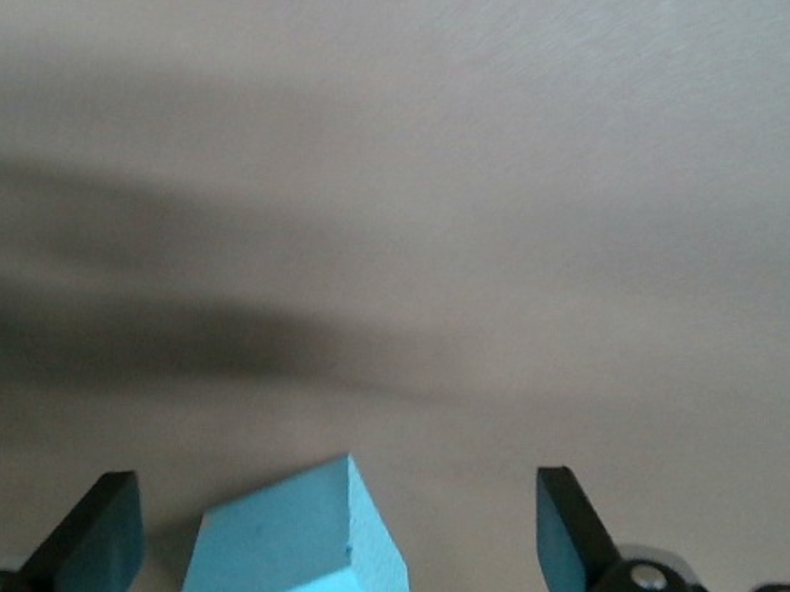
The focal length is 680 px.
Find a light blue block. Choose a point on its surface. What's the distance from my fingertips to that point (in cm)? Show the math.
Where the fingertips would meet: at (341, 477), depth ≈ 16.4 cm
Light blue block: at (298, 565), depth ≈ 20.3 cm
Forward = object depth − fingertip depth = 20.3 − 16.4 = 3.9 cm
Right of the fingertips ≈ -1.6 cm
Down from the fingertips ≈ 4.1 cm
Straight-line distance = √(forward² + right² + down²) = √(3.9² + (-1.6)² + 4.1²) = 5.9 cm
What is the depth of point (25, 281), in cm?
22.1
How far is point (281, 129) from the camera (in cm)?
21.3
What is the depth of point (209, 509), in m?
0.250
